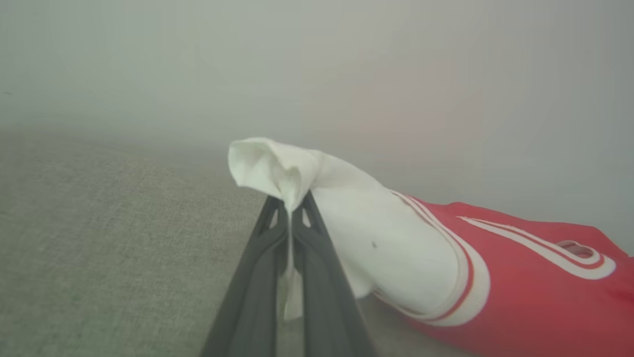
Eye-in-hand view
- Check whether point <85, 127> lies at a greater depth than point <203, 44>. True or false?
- True.
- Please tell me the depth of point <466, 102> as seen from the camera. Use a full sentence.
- In camera coordinates, point <466, 102> has a depth of 13.9 inches.
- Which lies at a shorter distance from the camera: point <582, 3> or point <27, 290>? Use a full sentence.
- Between point <582, 3> and point <27, 290>, the one that comes first in depth is point <27, 290>.
